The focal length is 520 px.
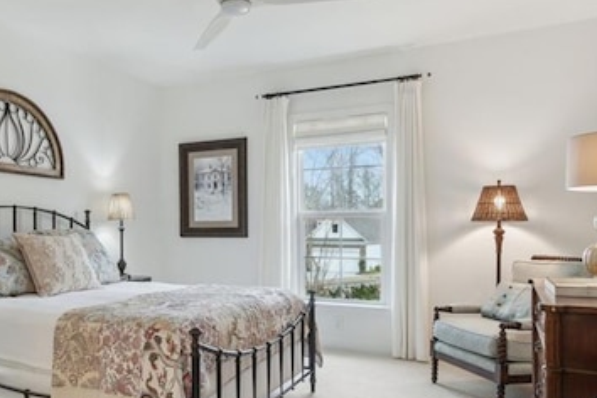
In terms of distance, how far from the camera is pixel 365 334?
5073 millimetres

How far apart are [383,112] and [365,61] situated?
530 millimetres

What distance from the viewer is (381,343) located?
5006 mm

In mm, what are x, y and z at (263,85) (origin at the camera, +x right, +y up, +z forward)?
(-378, 1184, 5501)

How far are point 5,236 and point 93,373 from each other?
2.00 meters

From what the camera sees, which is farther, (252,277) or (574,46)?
(252,277)

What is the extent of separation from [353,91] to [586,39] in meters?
1.88

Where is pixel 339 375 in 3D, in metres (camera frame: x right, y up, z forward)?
(0.32, -1.43, 4.25)

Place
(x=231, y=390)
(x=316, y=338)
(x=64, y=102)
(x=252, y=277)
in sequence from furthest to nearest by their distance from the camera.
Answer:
(x=252, y=277), (x=64, y=102), (x=316, y=338), (x=231, y=390)

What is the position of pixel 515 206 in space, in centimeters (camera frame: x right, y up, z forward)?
(170, -7, 441)

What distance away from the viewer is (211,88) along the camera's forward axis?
5.75 meters

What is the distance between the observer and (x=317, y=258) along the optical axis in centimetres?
539

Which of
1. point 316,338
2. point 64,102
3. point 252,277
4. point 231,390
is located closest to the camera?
point 231,390

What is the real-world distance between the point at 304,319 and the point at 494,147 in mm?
2285

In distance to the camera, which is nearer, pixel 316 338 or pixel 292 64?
pixel 316 338

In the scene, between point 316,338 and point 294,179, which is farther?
point 294,179

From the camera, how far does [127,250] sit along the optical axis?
5.25 meters

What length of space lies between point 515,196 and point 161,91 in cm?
385

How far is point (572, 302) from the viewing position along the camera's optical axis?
2088 mm

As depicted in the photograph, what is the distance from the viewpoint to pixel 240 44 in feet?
15.3

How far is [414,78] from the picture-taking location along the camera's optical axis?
16.1ft

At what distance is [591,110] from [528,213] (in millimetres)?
919

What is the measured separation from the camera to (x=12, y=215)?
13.1 ft
